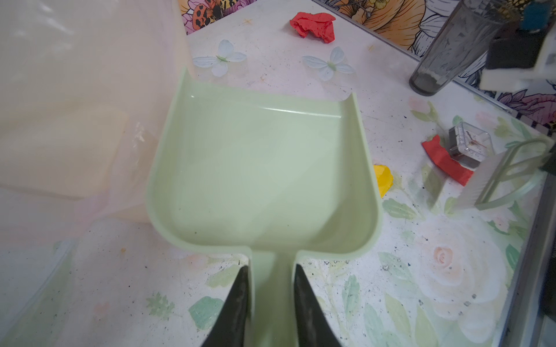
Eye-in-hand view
Report the point-to-point distance between point x=449, y=99 and point x=429, y=66. (in cm)
10 cm
Tell me the distance between the camera and point x=170, y=110. (in cm)
13 cm
What's the distance from my viewpoint to point x=349, y=54? (in cm)
45 cm
Depth comparison between point x=255, y=306 and point x=449, y=99: which is farther?
Point x=449, y=99
How far back from the lens is point x=468, y=83? (in cm)
48 cm
camera to point x=464, y=299 longer than camera to point x=429, y=66? Answer yes or no.
No
